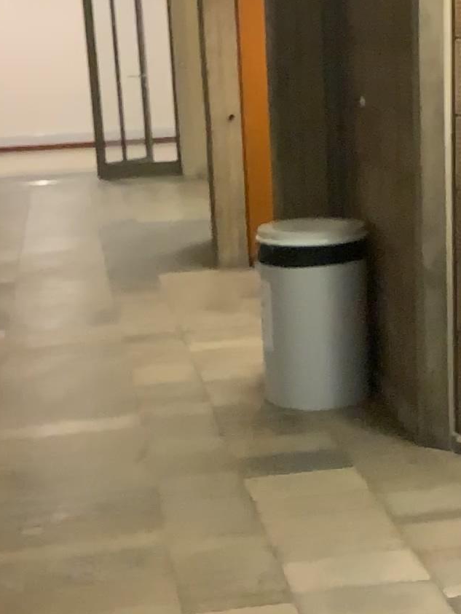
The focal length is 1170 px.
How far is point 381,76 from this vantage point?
4560mm

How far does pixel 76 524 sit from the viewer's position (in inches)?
147

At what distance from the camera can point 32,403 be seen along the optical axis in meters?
4.88

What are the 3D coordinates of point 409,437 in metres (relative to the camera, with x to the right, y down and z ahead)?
(0.67, 0.49, 4.36)

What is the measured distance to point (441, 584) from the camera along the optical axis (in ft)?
10.6

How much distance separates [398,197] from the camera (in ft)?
14.6

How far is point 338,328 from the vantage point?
4.67 meters

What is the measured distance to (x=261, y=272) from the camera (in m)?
4.69

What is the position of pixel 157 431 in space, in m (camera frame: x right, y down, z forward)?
(-0.28, 0.48, 4.53)

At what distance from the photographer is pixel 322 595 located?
3.20 m

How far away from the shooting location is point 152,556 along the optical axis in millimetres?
3483
